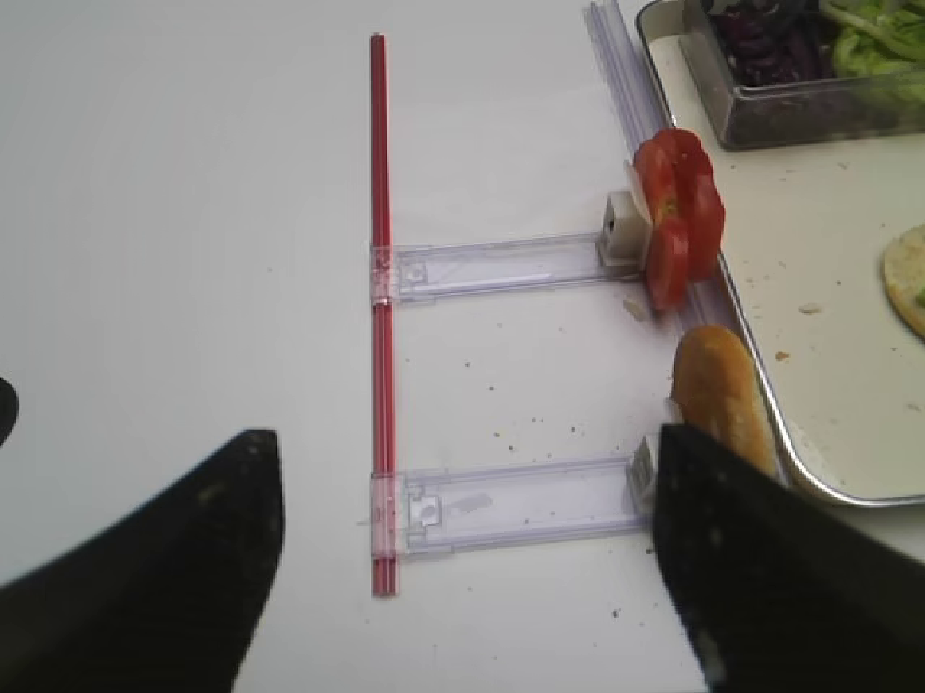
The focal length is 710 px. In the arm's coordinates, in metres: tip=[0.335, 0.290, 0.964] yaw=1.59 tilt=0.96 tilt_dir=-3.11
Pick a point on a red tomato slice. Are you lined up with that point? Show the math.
Red tomato slice: at (667, 266)
Where the gripper would land if lowered straight down: (475, 656)
Error right in the image ~ 0.096 m
Error up in the image ~ 0.163 m
Image right, in the arm's axes = (cos(yaw), sin(yaw)) = (cos(1.59), sin(1.59)) = (-0.019, 1.000)
Image up, in the arm's axes = (-sin(yaw), cos(yaw)) = (-1.000, -0.019)
Move = error right * image right + error up * image up = 0.096 * (-0.019, 1.000) + 0.163 * (-1.000, -0.019) = (-0.165, 0.093) m
Target = tip + move = (0.335, 0.290) + (-0.165, 0.093) = (0.170, 0.383) m
Length of the move = sqrt((-0.165)**2 + 0.093**2) = 0.189 m
Lined up (within 0.02 m)? 0.189 >= 0.02, so no
